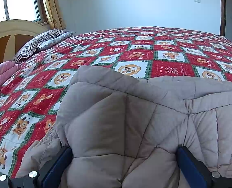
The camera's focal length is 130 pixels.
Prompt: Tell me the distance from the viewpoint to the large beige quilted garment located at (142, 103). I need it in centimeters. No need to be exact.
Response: roughly 11 centimeters

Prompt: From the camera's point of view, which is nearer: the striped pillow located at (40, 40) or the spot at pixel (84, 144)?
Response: the spot at pixel (84, 144)

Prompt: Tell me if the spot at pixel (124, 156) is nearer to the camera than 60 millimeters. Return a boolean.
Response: false

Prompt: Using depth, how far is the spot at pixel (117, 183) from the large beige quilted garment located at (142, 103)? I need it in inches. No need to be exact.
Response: roughly 3 inches

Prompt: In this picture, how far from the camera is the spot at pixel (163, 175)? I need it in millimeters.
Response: roughly 73 millimeters

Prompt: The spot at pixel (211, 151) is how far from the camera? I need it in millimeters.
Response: roughly 78 millimeters

